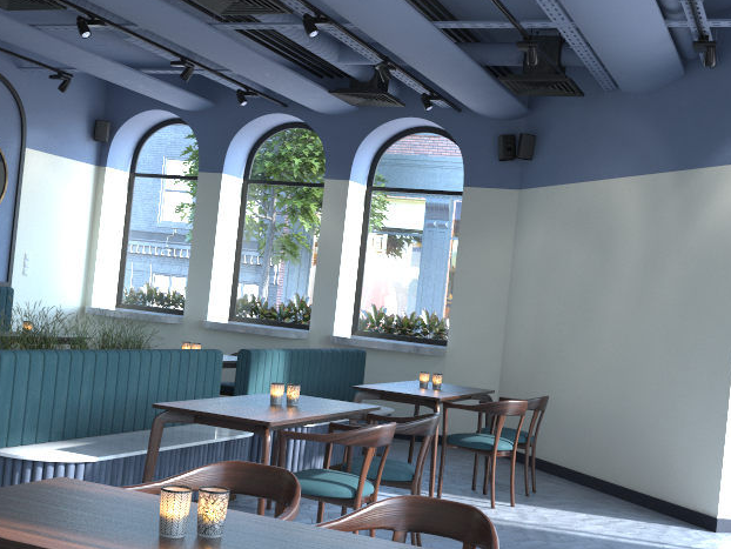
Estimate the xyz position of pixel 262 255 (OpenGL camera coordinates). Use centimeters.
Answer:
(-120, 22, -1223)

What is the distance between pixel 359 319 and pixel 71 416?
20.0 ft

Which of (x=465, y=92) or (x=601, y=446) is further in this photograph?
(x=465, y=92)

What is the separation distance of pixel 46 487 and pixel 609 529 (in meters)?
4.99

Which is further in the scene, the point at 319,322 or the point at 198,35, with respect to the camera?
the point at 319,322

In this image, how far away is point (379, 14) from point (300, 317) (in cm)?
530

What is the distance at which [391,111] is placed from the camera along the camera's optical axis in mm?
11173

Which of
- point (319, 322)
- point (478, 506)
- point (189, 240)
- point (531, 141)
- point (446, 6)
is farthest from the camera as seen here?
point (189, 240)

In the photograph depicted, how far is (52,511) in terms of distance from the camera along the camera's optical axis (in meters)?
2.73

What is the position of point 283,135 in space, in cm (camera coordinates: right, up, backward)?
(-95, 162, -1222)

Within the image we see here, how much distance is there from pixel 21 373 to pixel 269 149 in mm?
7169

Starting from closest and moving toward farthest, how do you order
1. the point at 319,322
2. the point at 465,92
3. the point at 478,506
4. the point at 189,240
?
the point at 478,506 → the point at 465,92 → the point at 319,322 → the point at 189,240

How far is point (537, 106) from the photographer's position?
10.4m

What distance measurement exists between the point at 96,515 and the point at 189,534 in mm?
282

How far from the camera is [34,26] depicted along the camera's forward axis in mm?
9183

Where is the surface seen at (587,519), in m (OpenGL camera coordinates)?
(1.59, -1.76, -7.44)

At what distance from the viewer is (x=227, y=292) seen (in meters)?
12.3

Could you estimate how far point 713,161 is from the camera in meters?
7.90

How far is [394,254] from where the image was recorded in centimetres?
1159

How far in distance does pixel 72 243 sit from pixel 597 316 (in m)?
6.37

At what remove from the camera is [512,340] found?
10.4 meters

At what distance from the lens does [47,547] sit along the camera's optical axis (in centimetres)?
238

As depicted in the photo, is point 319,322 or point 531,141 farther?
point 319,322
